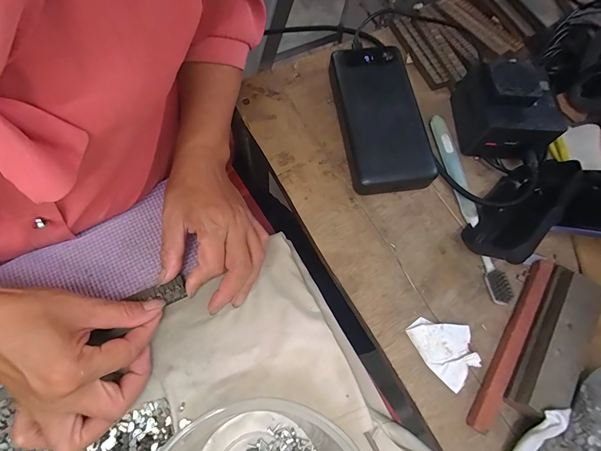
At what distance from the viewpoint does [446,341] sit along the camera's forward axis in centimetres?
25.7

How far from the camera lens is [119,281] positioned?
291 millimetres

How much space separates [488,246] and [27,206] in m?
0.35

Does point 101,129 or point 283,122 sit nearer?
point 101,129

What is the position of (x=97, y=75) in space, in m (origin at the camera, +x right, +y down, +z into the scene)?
(-0.113, -0.083, 0.178)

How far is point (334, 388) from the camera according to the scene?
10.41 inches

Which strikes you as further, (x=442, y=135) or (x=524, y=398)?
(x=442, y=135)

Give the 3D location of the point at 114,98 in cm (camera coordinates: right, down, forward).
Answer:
(-11.1, -7.6, 19.2)

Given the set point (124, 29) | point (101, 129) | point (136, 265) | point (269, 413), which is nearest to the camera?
point (124, 29)

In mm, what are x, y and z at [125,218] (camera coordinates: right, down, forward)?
(-168, -6, 310)

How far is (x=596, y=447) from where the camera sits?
7.97 inches

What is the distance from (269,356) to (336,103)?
0.818ft

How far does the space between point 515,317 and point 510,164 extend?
145 millimetres

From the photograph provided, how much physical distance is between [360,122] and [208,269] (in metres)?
0.19

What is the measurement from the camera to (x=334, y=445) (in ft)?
0.85

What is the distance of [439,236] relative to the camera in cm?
29.7

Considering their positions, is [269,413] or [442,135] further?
[442,135]

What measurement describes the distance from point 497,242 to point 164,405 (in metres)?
0.29

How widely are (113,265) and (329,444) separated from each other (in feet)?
0.78

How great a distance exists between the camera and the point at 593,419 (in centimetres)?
21.2

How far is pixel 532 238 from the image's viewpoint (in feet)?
0.82

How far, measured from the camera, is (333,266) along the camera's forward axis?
0.28m

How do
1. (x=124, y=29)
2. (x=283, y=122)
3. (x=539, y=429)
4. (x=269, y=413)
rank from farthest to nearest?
(x=283, y=122) → (x=269, y=413) → (x=539, y=429) → (x=124, y=29)
